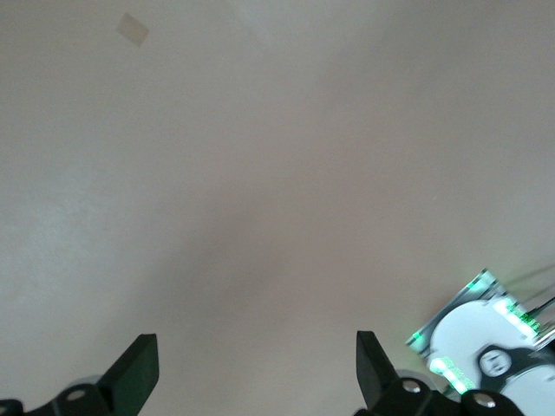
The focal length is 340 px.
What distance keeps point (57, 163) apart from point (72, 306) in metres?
0.205

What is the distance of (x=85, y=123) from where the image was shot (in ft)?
1.325

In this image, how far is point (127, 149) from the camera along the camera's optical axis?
421mm

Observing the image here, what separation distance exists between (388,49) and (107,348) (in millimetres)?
585

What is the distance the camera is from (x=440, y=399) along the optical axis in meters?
0.104

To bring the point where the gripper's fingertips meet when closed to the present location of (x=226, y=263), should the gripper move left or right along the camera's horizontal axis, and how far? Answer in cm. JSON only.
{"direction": "left", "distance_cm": 6.8}

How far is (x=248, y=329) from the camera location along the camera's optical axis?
21.04 inches

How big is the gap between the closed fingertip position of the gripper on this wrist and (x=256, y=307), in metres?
0.371

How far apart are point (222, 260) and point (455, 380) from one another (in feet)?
1.450

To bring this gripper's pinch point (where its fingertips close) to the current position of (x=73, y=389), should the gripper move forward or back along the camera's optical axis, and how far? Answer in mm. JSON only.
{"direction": "back", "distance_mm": 60}

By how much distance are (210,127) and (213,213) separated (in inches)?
4.57

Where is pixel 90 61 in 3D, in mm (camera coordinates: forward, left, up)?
(385, 219, 173)

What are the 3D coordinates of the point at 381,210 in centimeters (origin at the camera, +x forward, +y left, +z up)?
(50.8, -15.4, 0.2)

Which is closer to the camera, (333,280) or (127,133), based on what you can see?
(127,133)

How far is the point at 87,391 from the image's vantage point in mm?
105

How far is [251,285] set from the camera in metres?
0.511

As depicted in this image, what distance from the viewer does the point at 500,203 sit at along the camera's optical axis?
0.538 m

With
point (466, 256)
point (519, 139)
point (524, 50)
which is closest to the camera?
point (524, 50)

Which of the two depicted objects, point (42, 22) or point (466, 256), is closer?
point (42, 22)

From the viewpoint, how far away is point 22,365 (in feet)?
1.594

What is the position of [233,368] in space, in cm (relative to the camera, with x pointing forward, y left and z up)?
(55.3, 7.7, -26.0)

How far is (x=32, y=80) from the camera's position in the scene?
381mm

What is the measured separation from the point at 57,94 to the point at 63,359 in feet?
1.237

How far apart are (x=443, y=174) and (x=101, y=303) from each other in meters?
0.538

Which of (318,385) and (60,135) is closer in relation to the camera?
(60,135)

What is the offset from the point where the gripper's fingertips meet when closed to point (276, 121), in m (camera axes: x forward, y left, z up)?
(0.277, -0.005, 0.180)

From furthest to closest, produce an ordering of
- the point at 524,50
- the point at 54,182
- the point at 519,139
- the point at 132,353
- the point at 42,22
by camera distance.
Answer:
the point at 519,139
the point at 524,50
the point at 54,182
the point at 42,22
the point at 132,353
